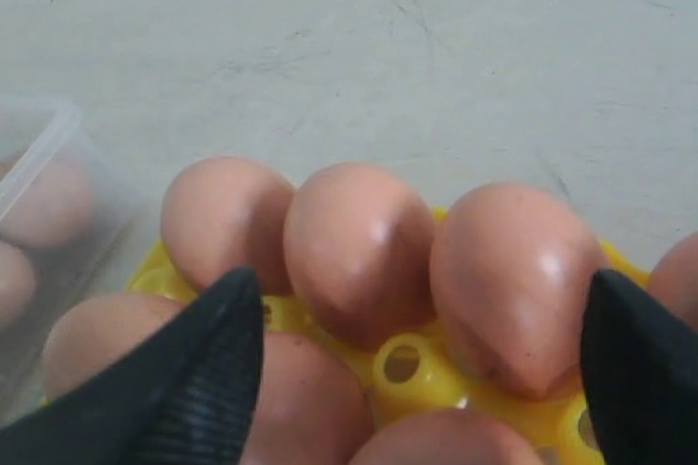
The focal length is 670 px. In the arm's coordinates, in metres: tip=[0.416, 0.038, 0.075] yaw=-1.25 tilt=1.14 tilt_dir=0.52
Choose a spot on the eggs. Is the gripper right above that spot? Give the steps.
Eggs: at (513, 288)
Spot straight below the gripper: (497, 403)
Error right in the picture ≈ 0.011 m
Error up in the picture ≈ 0.015 m
Picture right, in the arm's axes = (cos(yaw), sin(yaw)) = (cos(-1.25), sin(-1.25)) = (0.315, -0.949)
Picture up, in the arm's axes = (-sin(yaw), cos(yaw)) = (0.949, 0.315)
Move = error right × picture right + error up × picture up = 0.011 × (0.315, -0.949) + 0.015 × (0.949, 0.315) = (0.018, -0.006) m
Target = tip + move = (0.416, 0.038) + (0.018, -0.006) = (0.434, 0.032) m
Distance to move = √(0.018² + (-0.006)²) = 0.019 m
Lined up (within 0.02 m)? 0.019 < 0.02, so yes
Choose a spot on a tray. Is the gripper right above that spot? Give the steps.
Tray: at (404, 362)
Spot straight below the gripper: (497, 403)
Error right in the picture ≈ -0.022 m
Error up in the picture ≈ 0.013 m
Picture right, in the arm's axes = (cos(yaw), sin(yaw)) = (cos(-1.25), sin(-1.25)) = (0.315, -0.949)
Picture up, in the arm's axes = (-sin(yaw), cos(yaw)) = (0.949, 0.315)
Move = error right × picture right + error up × picture up = -0.022 × (0.315, -0.949) + 0.013 × (0.949, 0.315) = (0.005, 0.025) m
Target = tip + move = (0.416, 0.038) + (0.005, 0.025) = (0.421, 0.063) m
Distance to move = √(0.005² + 0.025²) = 0.025 m
Lined up (within 0.02 m)? 0.025 ≥ 0.02, so no
